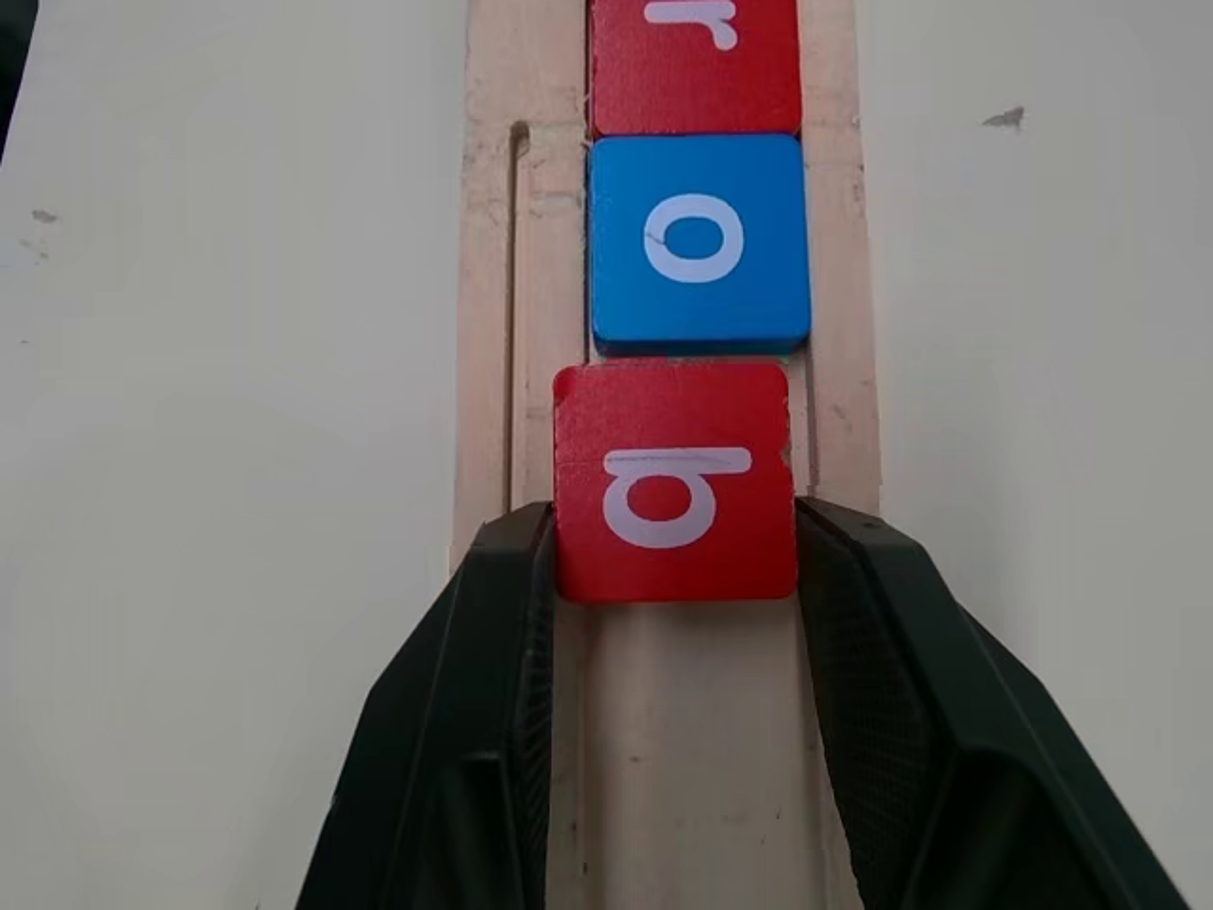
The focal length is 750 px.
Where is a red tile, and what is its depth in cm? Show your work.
Pixel: (675, 507)
Edges: (672, 364), (677, 599)
Size in the image = √((677 − 672)² + (599 − 364)²) = 235 px
Actual size ≈ 2.8 cm
Depth = focal length × actual size / size in the image = 750 × 2.8 / 235 = 8.9 cm
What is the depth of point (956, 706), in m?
0.06
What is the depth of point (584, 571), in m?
0.09
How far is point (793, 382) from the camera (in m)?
0.11
